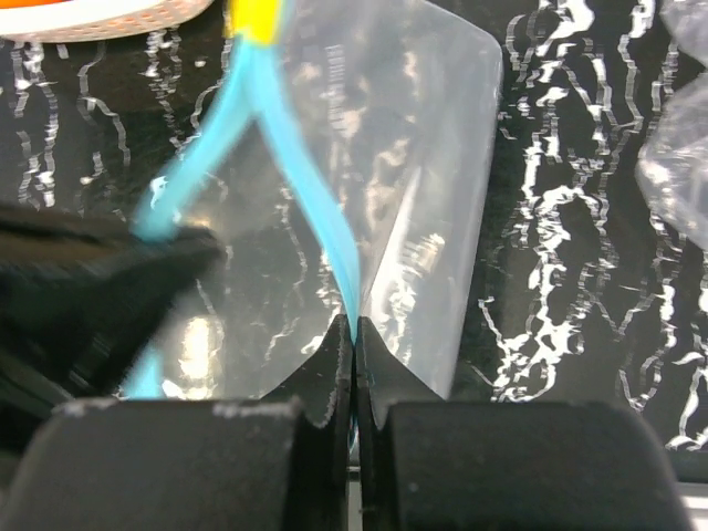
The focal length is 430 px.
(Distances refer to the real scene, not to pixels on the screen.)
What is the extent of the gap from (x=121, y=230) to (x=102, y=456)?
0.473 ft

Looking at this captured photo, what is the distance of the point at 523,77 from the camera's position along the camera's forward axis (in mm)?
332

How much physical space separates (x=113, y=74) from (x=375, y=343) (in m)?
0.33

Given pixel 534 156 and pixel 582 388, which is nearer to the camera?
pixel 534 156

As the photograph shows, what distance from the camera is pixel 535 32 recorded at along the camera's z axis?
0.33 m

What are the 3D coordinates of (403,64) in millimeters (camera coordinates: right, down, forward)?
(34, -157, 329)

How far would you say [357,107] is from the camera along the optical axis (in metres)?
0.33

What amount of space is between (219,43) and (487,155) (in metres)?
0.22

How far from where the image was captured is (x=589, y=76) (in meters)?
0.33

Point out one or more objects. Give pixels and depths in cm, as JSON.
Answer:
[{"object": "bag", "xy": [426, 166], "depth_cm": 33.9}]

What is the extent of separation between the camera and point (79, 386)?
0.484ft

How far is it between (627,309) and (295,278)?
10.81 inches

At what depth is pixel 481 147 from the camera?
336 mm

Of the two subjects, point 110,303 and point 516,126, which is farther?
point 516,126

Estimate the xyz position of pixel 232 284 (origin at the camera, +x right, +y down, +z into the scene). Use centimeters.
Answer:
(-10.0, 1.2, 34.6)

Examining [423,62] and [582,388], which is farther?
[582,388]

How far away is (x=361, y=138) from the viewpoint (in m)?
0.34

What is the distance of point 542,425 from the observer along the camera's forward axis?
0.108 ft
